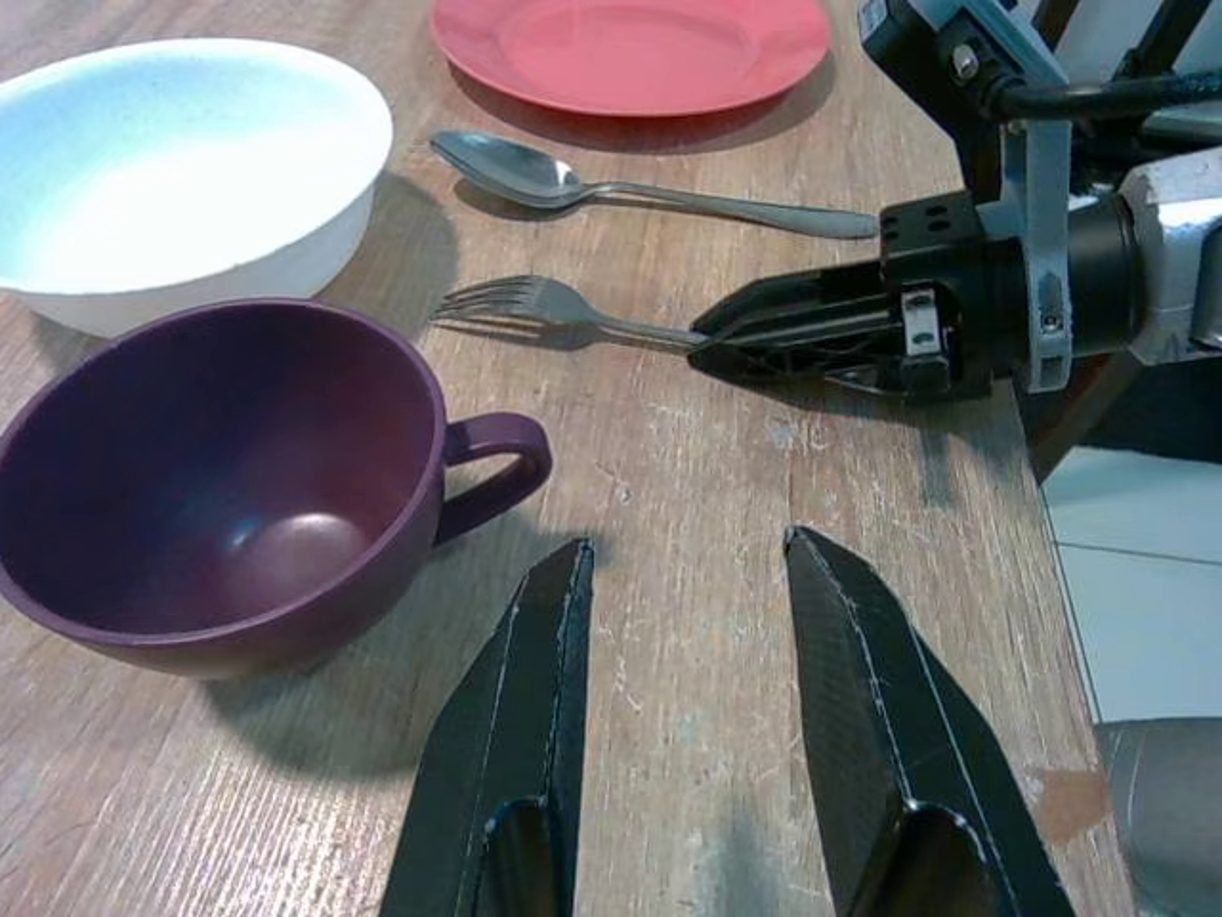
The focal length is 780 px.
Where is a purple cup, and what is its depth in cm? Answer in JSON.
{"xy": [209, 478], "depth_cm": 21.3}
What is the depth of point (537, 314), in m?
0.286
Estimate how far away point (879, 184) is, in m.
0.353
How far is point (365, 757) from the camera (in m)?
0.193
